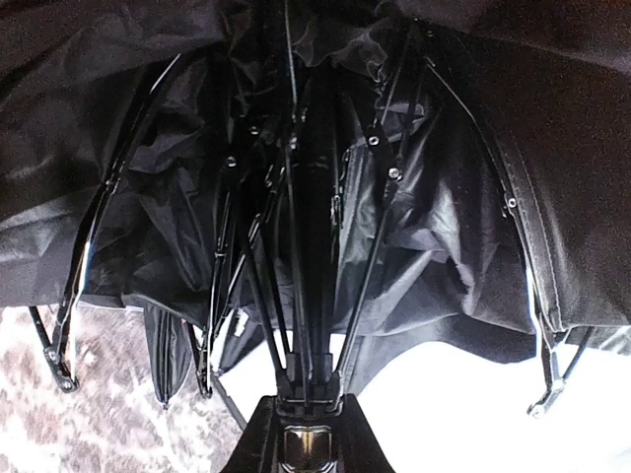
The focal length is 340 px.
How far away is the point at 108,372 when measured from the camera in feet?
1.207

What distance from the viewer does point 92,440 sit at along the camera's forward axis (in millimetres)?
304

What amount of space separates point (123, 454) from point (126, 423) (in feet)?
0.146

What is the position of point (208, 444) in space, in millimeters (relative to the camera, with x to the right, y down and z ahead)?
(-156, 330, 453)

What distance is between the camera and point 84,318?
366 mm

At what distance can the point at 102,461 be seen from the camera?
30.1cm

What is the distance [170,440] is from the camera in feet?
1.311

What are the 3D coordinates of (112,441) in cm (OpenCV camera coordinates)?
(-24.7, 26.0, 32.7)

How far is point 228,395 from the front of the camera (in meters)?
0.538

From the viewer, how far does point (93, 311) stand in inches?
14.97

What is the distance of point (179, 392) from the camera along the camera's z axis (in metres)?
0.453

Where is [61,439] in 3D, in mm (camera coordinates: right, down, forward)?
(-285, 236, 271)

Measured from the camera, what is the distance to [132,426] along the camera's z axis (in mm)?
362
